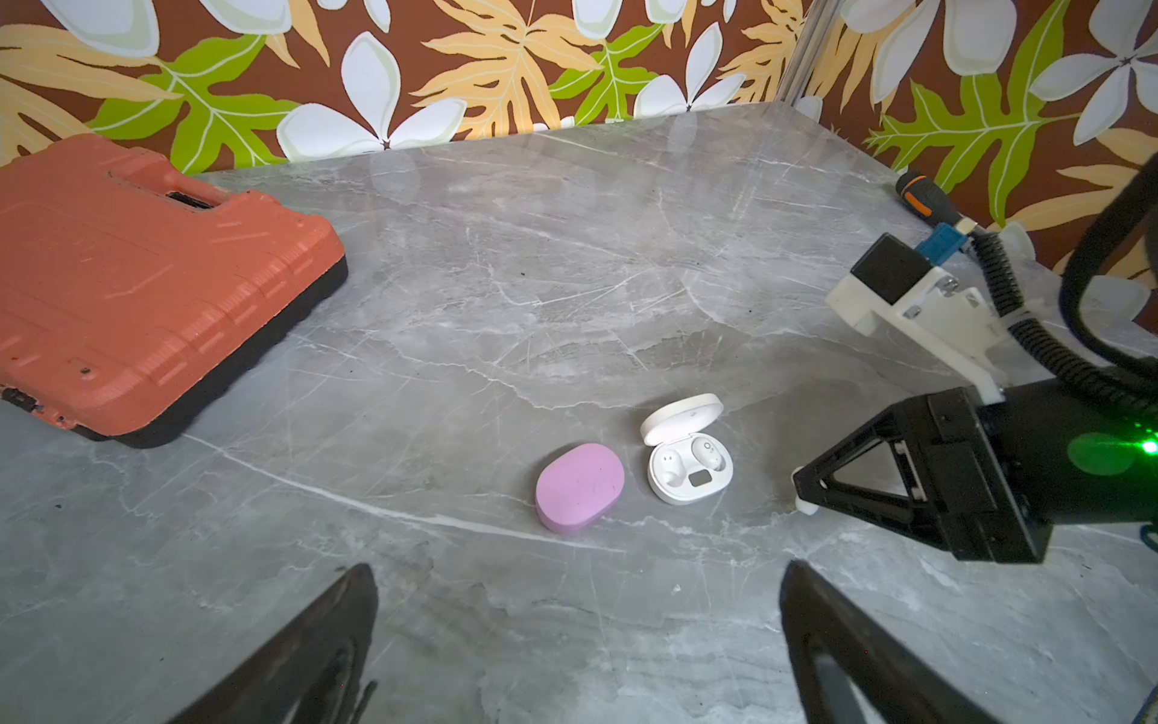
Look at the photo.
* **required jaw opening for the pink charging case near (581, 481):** 4.2cm
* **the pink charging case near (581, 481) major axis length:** 6.0cm
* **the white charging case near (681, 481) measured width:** 5.2cm
